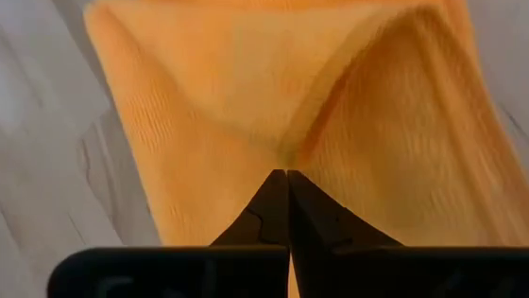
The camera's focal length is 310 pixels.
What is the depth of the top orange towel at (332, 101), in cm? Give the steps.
Actual span ≈ 16.1 cm
Opposite edges: (115, 101), (488, 101)
Span in pixels = 488 − 115 = 373 px
Depth = focal length × actual span ÷ span in pixels = 310 × 16.1 ÷ 373 = 13.4 cm
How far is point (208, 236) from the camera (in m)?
0.149
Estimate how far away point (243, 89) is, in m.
0.134
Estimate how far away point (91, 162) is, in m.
0.187
